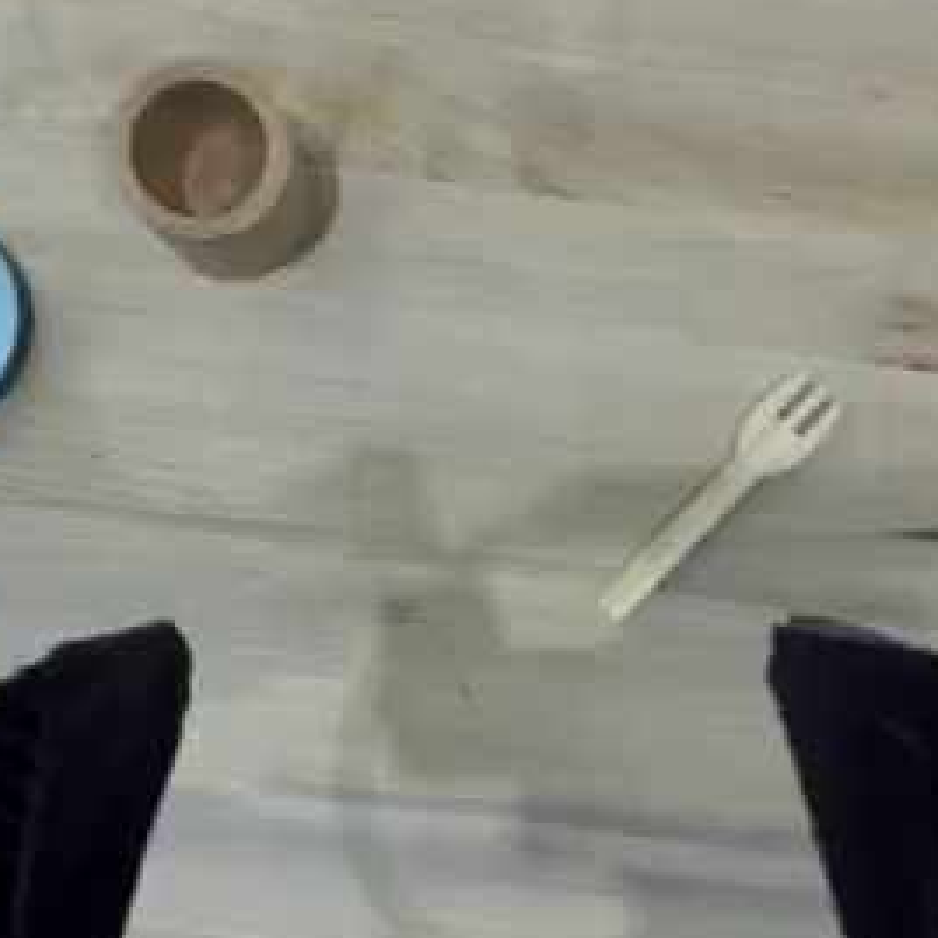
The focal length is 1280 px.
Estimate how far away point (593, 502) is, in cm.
46.2
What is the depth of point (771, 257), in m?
0.460
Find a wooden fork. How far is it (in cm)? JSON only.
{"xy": [792, 414], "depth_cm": 45.7}
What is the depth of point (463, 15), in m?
0.459
